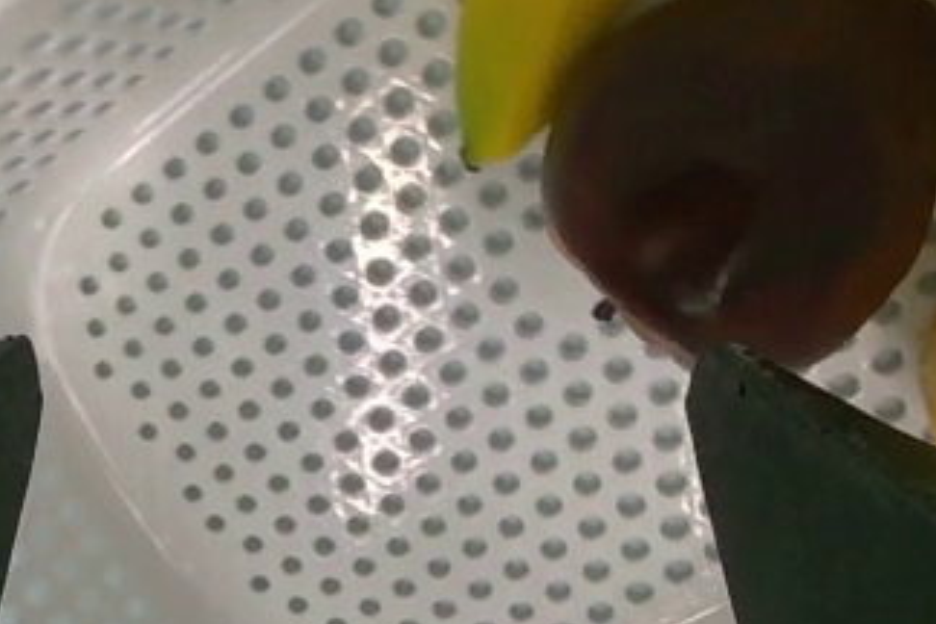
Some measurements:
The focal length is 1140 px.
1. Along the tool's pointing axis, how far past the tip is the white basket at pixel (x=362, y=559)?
That'd be 5 centimeters.
